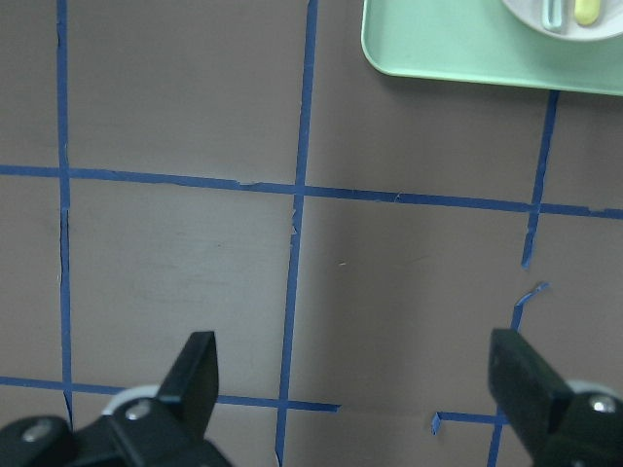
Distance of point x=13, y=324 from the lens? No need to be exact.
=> About 49 centimetres.
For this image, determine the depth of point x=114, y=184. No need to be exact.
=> 46 centimetres or so.
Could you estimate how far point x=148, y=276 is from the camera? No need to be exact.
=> Estimated at 47 centimetres.
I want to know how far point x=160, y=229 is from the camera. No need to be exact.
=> Depth: 46 centimetres.
